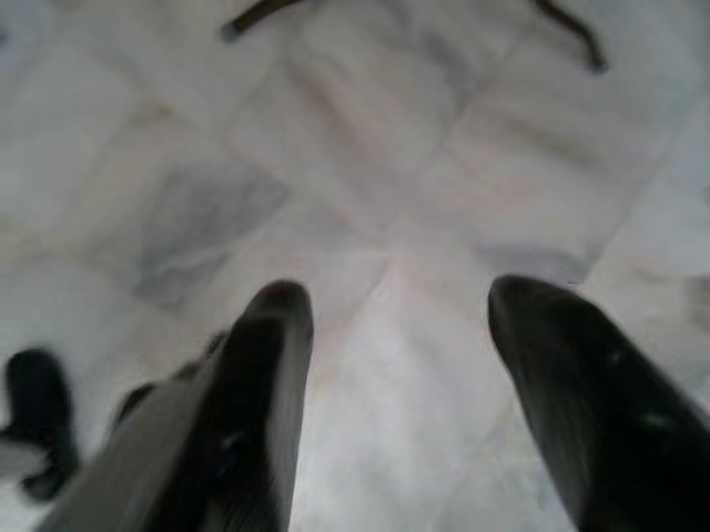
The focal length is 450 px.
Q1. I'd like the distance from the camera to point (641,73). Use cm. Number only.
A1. 83.7

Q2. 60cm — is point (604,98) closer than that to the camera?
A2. no

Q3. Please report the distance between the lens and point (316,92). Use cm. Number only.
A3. 71.3

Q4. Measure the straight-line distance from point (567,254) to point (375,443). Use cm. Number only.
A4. 46.3

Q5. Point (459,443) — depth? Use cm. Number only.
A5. 66.2

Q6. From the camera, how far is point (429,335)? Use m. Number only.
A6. 0.676

